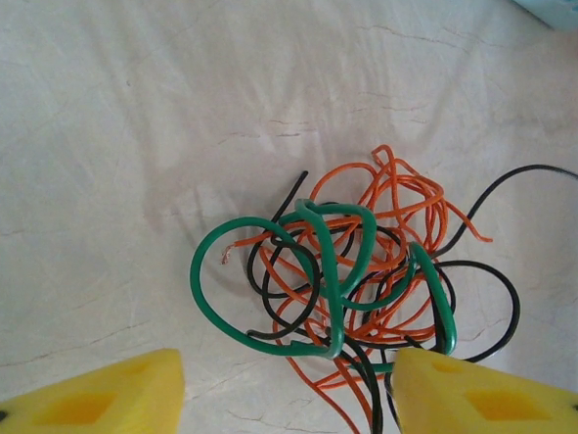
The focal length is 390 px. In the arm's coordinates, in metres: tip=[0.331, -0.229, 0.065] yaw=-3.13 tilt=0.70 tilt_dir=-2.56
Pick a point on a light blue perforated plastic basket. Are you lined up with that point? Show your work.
Light blue perforated plastic basket: pixel (565, 7)
Spot straight below the gripper: (216, 322)
Error right in the picture ≈ 0.194 m
Error up in the picture ≈ 0.137 m
Picture right, in the arm's axes = (cos(yaw), sin(yaw)) = (cos(-3.13), sin(-3.13)) = (-1.000, -0.012)
Picture up, in the arm's axes = (-sin(yaw), cos(yaw)) = (0.012, -1.000)
Move = error right · picture right + error up · picture up = 0.194 · (-1.000, -0.012) + 0.137 · (0.012, -1.000) = (-0.192, -0.139) m
Target = tip + move = (0.331, -0.229) + (-0.192, -0.139) = (0.139, -0.368) m
Length of the move = √((-0.192)² + (-0.139)²) = 0.237 m
Lined up (within 0.02 m)? 0.237 ≥ 0.02, so no
